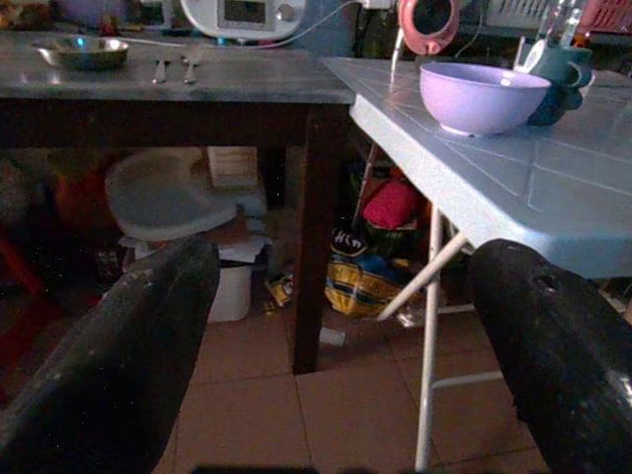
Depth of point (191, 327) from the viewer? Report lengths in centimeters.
8 cm.
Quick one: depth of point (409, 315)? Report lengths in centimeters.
95 cm.
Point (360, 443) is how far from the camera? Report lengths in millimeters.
868 mm.
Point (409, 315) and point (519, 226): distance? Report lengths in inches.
27 in.
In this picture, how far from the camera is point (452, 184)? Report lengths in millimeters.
364 mm.
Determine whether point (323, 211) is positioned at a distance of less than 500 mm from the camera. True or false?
False.
